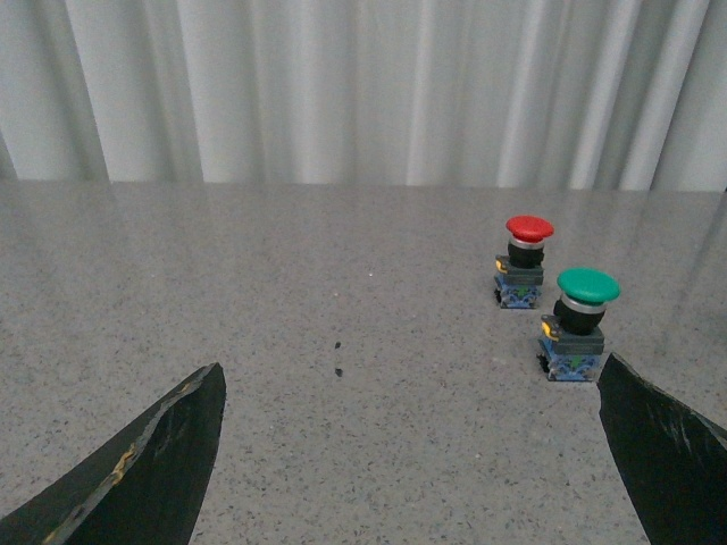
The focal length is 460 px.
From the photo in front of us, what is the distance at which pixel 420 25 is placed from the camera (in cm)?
59.0

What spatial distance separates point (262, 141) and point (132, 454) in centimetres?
67.5

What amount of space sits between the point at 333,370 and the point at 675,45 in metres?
0.636

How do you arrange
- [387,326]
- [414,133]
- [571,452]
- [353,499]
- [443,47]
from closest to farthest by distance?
[353,499] → [571,452] → [387,326] → [443,47] → [414,133]

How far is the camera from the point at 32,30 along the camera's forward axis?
0.617 meters

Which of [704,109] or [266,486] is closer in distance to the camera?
[266,486]

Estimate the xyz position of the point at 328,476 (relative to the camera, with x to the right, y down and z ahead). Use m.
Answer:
(-0.019, 0.109, 0.250)

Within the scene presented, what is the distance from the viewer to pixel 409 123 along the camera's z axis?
0.653 metres

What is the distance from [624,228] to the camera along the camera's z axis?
0.557 meters

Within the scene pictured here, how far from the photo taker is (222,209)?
0.608 metres

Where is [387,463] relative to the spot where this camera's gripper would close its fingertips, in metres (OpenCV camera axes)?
(0.005, 0.084, 0.156)

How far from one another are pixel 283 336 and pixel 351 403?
9.2cm

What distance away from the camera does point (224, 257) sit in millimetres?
482

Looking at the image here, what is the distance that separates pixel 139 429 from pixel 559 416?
277 mm

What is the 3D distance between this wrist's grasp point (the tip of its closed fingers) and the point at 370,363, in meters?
0.235

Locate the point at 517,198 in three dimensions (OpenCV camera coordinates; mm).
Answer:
(222, -117, 651)

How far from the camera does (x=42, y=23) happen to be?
621 millimetres

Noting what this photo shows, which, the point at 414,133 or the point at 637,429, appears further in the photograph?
the point at 414,133

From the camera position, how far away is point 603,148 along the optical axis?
68.0cm

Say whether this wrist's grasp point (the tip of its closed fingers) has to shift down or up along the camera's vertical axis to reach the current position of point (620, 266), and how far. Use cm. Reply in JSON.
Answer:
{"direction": "up", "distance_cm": 3.5}

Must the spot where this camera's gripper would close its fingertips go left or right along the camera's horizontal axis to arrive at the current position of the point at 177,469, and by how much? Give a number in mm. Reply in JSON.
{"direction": "left", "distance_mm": 41}

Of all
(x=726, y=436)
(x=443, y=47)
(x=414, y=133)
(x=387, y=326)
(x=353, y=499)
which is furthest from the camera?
(x=414, y=133)

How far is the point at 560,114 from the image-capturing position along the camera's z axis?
0.660 metres

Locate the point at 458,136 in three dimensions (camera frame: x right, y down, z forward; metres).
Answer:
(0.143, -0.213, 0.677)

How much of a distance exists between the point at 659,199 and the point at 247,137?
613 millimetres

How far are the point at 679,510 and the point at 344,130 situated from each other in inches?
25.70

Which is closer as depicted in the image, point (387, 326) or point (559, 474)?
point (559, 474)
